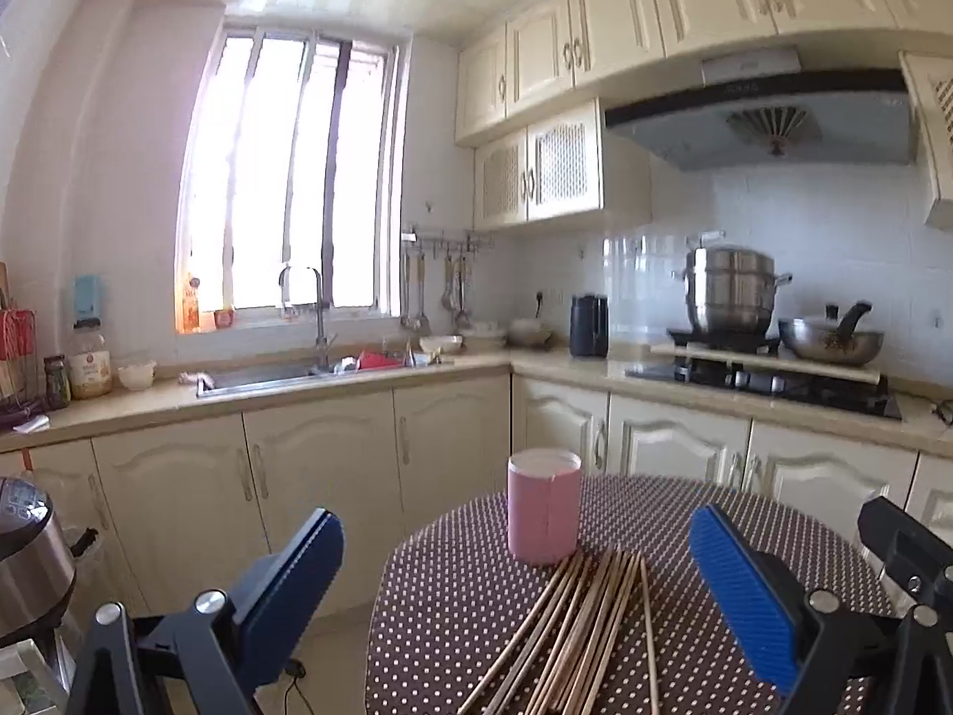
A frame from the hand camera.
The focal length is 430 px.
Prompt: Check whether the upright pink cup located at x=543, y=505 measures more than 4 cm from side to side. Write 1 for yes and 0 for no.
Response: 1

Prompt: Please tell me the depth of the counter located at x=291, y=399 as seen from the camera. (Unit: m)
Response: 0.973 m.

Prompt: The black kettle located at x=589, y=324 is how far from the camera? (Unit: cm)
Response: 150.9 cm.

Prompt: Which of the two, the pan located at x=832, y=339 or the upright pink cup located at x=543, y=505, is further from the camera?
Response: The pan.

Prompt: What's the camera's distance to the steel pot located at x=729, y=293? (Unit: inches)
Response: 41.5 in.

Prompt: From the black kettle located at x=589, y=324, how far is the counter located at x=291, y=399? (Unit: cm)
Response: 102.9 cm.

